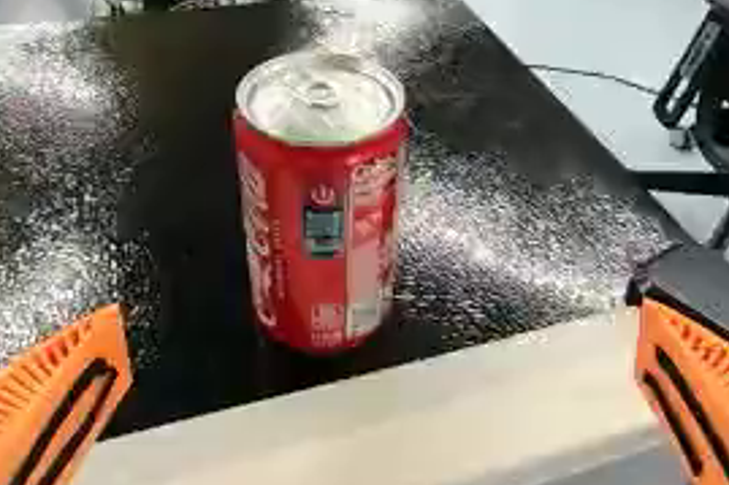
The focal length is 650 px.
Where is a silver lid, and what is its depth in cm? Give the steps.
Pixel: (310, 98)
Edges: (237, 98), (402, 98)
Size in pixels = 402 - 237 = 165 px
Real size ≈ 5.2 cm
Depth = focal length × real size / size in pixels = 650 × 5.2 / 165 = 20.5 cm
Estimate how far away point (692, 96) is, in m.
1.218
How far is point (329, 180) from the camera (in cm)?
19.7
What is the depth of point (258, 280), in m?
0.238
